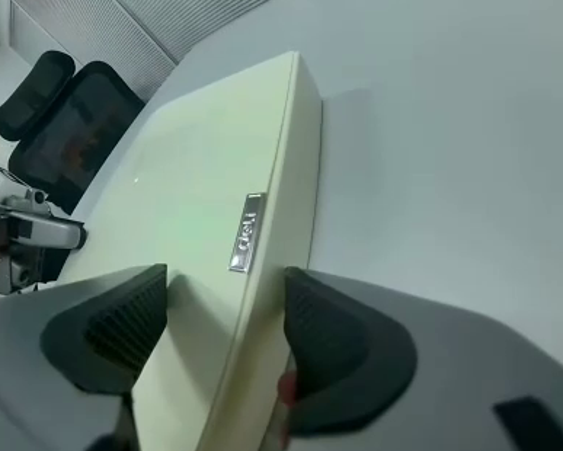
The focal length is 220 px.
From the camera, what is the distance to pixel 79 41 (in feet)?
2.632

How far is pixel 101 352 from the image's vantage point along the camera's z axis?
48 mm

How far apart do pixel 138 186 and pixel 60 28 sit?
6.933 feet

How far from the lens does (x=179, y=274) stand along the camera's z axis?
0.340 ft

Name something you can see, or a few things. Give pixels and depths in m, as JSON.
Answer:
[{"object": "small metal name plate", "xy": [249, 233], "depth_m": 0.101}, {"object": "box", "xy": [197, 221], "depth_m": 0.108}]

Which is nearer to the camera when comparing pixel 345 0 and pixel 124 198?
pixel 124 198

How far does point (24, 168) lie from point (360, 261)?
721mm

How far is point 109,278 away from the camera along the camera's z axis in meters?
0.065

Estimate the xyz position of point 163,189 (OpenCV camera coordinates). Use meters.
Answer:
(-0.071, -0.019, 0.120)

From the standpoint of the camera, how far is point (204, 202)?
0.357 feet

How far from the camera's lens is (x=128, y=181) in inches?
5.28

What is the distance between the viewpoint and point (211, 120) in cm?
12.2

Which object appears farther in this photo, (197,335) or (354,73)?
(354,73)

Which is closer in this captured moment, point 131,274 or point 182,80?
point 131,274

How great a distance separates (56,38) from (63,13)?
1.211 ft

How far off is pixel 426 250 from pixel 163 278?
134 mm

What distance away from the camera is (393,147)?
5.70 inches

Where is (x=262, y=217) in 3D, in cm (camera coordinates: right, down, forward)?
(-0.8, -0.3, 10.1)
